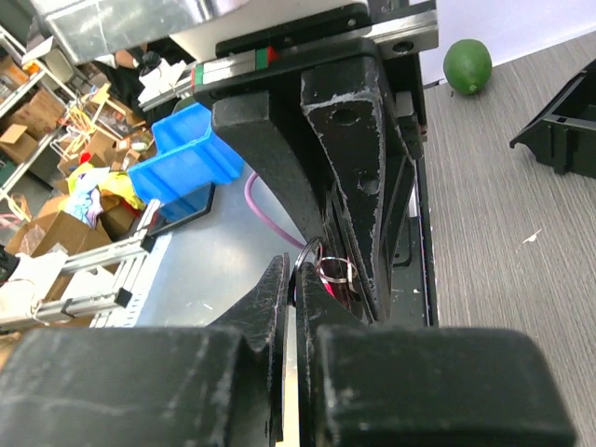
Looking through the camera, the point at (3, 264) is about 79.4 cm away.
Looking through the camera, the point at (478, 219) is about 41.2 cm away.
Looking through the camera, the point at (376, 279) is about 15.7 cm away.
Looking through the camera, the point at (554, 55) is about 50.2 cm away.
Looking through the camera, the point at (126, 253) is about 71.7 cm away.
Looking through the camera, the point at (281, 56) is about 10.9 cm away.
